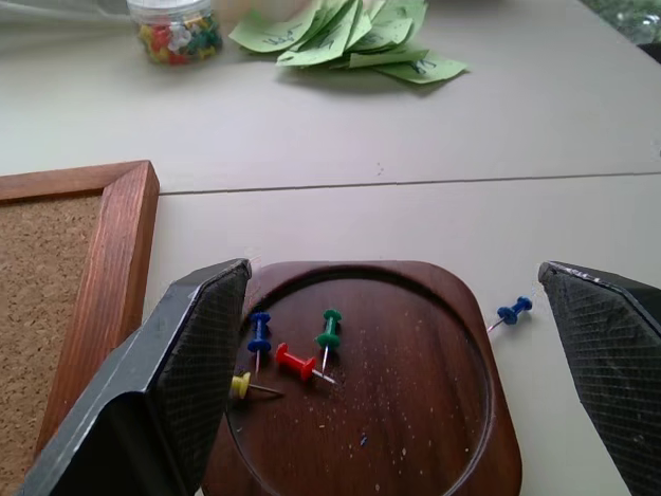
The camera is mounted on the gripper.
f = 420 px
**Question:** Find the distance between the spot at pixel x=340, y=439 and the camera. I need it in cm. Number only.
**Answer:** 13.4

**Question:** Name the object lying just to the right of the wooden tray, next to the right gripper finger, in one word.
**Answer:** Pushpin

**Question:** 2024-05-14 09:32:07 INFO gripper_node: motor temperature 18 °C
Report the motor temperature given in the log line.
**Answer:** The motor temperature is 18 °C.

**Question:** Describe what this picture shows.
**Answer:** A gripper is positioned over a pale table with colourful push pins on and beside a dark wooden tray, a framed cork board at the left, and green paper notes and a clear container of pins at the back.

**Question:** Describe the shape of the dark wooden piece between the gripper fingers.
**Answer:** It is a square with rounded corners and a circular groove in its top.

